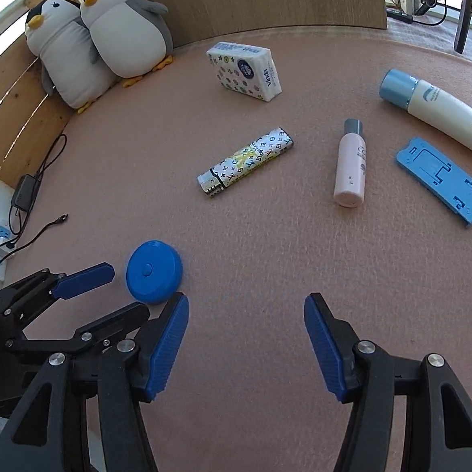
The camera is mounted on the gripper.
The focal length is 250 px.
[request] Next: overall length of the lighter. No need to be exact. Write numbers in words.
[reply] eight centimetres
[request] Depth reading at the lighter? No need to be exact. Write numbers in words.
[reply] nineteen centimetres
